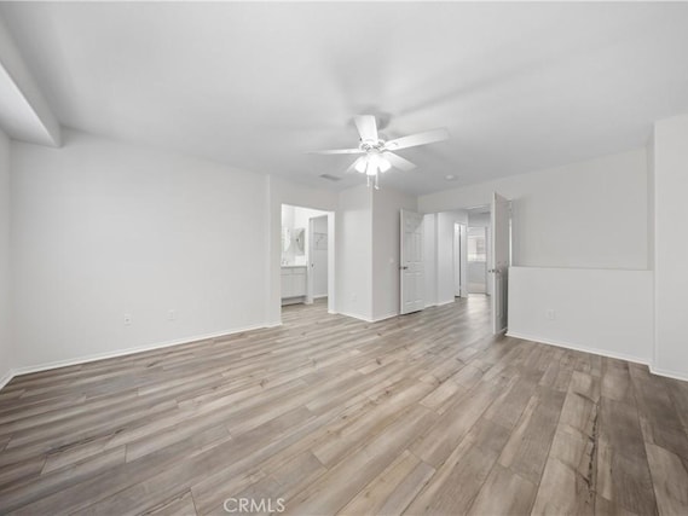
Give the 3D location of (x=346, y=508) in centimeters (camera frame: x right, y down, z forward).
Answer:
(0, 117, 116)

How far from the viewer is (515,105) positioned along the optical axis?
2.29m

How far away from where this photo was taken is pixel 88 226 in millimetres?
2518

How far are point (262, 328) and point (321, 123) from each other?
3078 millimetres

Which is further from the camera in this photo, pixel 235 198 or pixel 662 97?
pixel 235 198

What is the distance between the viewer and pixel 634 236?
343cm

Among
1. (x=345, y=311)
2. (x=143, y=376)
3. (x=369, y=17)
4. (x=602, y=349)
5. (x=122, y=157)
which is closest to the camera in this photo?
(x=369, y=17)

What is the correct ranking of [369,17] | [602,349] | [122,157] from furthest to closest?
[602,349]
[122,157]
[369,17]

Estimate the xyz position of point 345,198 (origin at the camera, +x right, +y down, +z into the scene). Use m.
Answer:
(-0.03, -1.19, 4.97)

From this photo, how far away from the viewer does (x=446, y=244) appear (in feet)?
21.8

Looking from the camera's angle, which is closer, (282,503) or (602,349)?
(282,503)

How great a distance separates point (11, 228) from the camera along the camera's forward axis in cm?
215

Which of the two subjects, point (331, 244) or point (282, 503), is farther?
point (331, 244)

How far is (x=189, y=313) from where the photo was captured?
3.23 m

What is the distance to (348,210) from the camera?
194 inches

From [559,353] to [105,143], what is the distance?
19.5 ft

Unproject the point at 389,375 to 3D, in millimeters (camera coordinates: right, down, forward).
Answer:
(424, 1159, 2496)

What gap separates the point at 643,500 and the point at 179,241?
14.1 ft

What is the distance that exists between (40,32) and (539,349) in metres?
5.38

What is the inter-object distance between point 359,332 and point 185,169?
3369mm

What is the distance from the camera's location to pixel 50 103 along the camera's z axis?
1981mm

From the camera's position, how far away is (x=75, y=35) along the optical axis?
4.57 feet

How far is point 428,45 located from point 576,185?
11.5 ft
